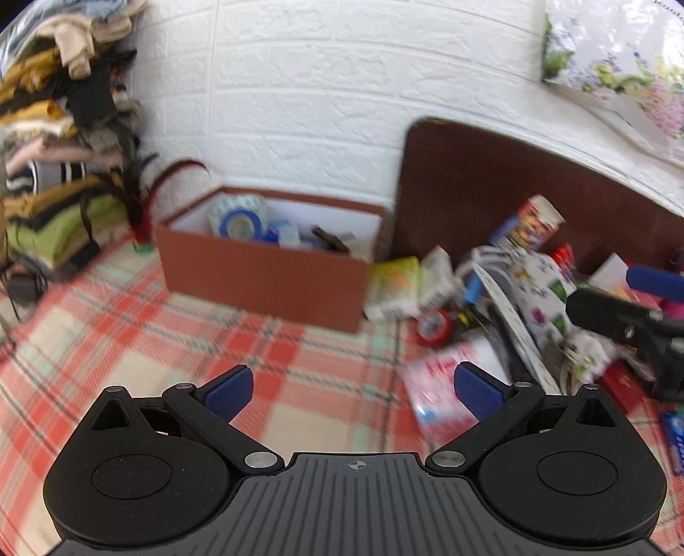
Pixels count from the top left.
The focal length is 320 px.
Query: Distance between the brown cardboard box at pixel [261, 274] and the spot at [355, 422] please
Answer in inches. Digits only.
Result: 7.6
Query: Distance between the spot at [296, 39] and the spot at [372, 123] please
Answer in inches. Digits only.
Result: 6.8
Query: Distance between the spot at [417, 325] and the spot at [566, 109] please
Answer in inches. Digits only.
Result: 15.1
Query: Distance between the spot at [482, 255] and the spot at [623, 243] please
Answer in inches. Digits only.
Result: 10.8
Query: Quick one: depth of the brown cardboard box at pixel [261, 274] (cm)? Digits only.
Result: 35.7
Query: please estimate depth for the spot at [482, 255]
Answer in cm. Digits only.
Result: 41.0
